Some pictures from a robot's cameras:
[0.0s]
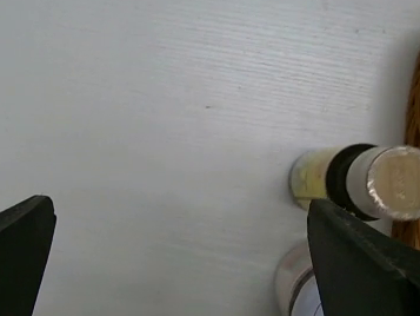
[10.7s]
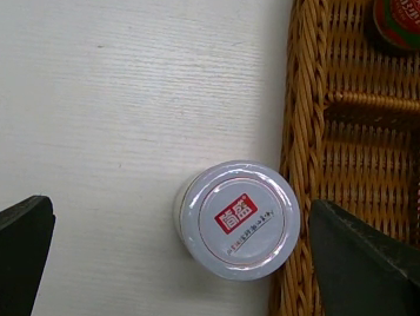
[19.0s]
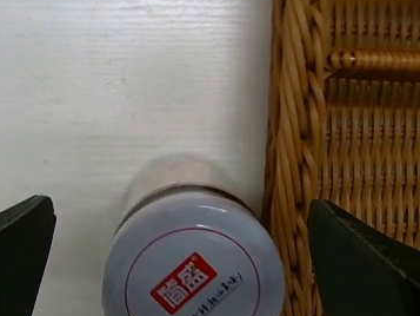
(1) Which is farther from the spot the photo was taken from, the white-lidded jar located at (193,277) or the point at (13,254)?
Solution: the white-lidded jar located at (193,277)
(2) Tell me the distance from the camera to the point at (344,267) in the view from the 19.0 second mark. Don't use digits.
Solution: one hundred twelve millimetres
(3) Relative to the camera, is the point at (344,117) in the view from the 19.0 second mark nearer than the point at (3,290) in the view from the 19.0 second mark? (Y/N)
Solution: N
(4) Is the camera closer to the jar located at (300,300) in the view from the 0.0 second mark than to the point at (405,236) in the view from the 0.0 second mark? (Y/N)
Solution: Y
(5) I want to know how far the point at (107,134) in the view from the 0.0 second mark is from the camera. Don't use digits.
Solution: three hundred twenty-seven millimetres
